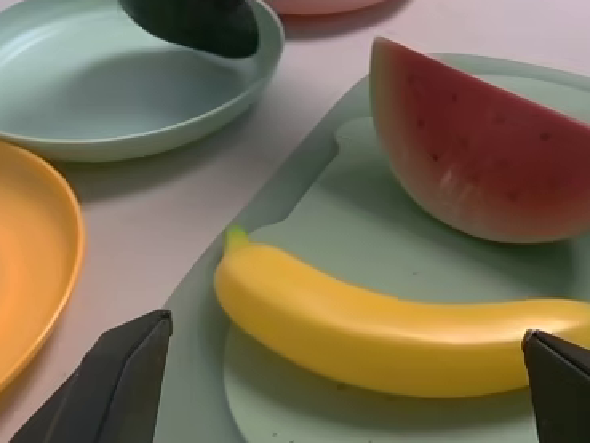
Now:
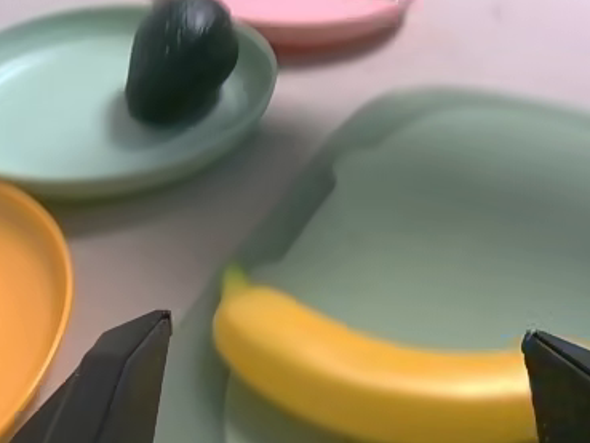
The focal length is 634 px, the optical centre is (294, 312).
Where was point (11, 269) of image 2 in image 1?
[28, 228]
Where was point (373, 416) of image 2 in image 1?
[362, 363]
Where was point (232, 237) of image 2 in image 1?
[238, 199]
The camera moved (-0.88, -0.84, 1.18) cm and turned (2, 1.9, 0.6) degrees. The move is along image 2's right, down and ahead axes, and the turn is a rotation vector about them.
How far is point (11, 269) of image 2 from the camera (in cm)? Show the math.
Match in image 1: (28, 228)
Lens distortion: small
Corrected for the turn = (28, 228) rotated by (-2, -1.9, -0.6) degrees = (3, 252)
Shift in y = 252 - 269 = -17 px
Pixels from centre = 252 - 312 = -60 px
Depth = (focal length · move down - pixels from centre · move ahead) / shift = (634 · (-0.84) - (-60) · 1.18) / (-17) = (-532.56 - (-70.8)) / (-17) = -461.76 / (-17) = 27.2 cm
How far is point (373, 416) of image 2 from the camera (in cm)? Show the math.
Match in image 1: (362, 363)
Lens distortion: small
Corrected for the turn = (362, 363) rotated by (-2, -1.9, -0.6) degrees = (342, 385)
Shift in x = 342 - 373 = -31 px
Pixels from centre = 342 - 294 = 48 px
Depth = (focal length · move right - pixels from centre · move ahead) / shift = (634 · (-0.88) - 48 · 1.18) / (-31) = (-557.92 - 56.64) / (-31) = -614.56 / (-31) = 19.8 cm
